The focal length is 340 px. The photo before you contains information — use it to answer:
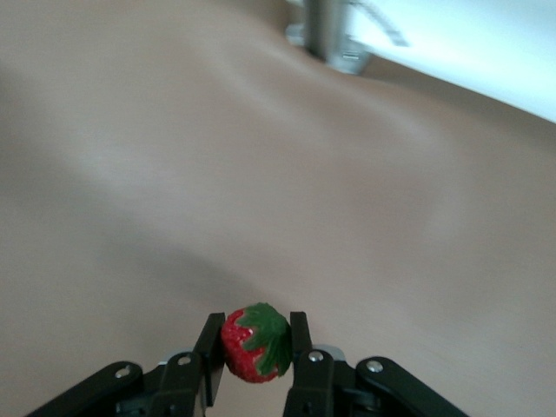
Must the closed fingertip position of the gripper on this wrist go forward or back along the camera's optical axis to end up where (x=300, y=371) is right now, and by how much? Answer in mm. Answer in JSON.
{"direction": "back", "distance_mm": 54}

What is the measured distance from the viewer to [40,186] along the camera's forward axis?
317 mm

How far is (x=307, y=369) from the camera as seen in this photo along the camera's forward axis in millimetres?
110

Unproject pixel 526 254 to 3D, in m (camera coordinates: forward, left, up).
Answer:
(0.267, -0.198, -0.036)

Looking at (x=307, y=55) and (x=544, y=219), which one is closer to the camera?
(x=544, y=219)

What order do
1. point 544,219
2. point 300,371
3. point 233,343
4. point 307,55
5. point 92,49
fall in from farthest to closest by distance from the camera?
point 92,49 > point 307,55 > point 544,219 > point 233,343 > point 300,371

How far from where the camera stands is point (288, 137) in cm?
31.2

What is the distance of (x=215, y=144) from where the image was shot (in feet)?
1.037

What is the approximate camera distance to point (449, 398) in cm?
24.4

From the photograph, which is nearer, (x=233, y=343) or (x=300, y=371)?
(x=300, y=371)

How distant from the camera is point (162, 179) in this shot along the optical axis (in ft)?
1.019

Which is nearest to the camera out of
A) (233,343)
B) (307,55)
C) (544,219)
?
(233,343)

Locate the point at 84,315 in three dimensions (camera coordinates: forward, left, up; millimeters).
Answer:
(280, 165, -89)

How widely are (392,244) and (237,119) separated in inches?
7.15

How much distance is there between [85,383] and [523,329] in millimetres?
290

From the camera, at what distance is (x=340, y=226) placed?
0.285 meters

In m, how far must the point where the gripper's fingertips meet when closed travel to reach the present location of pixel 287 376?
0.112

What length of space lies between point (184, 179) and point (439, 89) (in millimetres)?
250

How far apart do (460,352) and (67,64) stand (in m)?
0.463

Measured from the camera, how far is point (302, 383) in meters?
0.101

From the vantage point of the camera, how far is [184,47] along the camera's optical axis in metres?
0.351

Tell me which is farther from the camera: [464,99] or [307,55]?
[307,55]

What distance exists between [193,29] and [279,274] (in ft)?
0.897

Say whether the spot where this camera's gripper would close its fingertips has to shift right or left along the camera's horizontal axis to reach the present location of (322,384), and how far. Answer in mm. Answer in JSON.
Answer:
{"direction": "right", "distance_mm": 24}

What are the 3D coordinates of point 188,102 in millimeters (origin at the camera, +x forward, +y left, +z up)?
(332, 91, 106)

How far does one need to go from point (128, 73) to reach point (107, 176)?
0.379 feet

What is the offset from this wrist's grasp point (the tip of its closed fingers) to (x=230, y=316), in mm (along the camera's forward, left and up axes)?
(-15, 11, 12)
